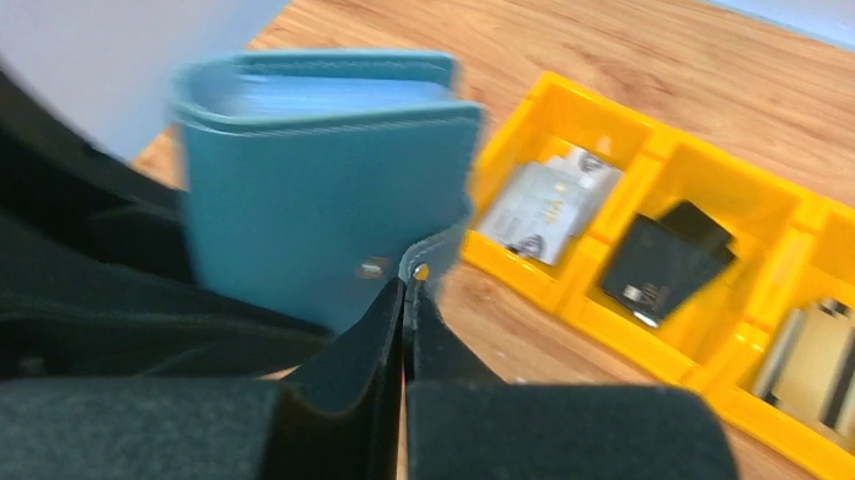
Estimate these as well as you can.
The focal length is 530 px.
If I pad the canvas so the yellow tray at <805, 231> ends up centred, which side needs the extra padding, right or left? right
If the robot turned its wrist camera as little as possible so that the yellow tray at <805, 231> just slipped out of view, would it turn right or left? left
